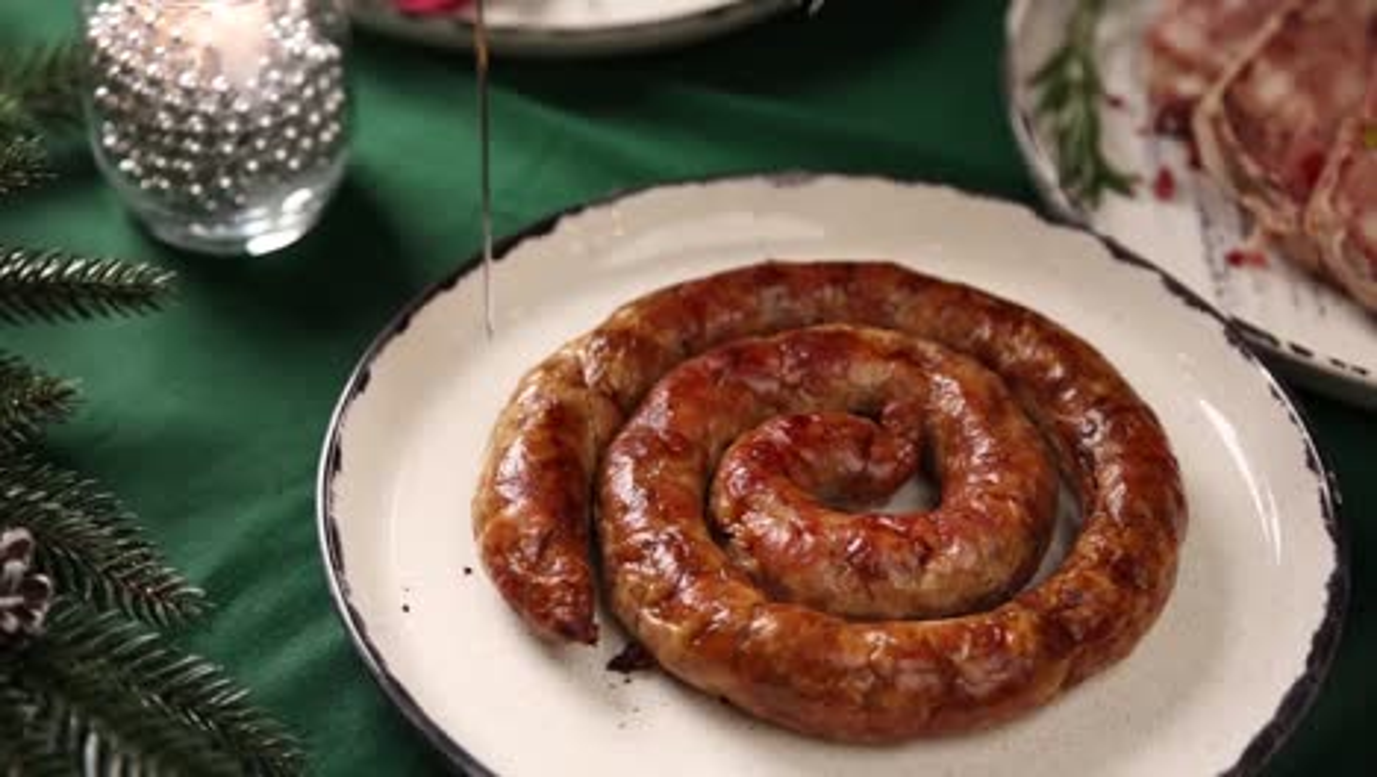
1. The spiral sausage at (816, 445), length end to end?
~18.0 cm
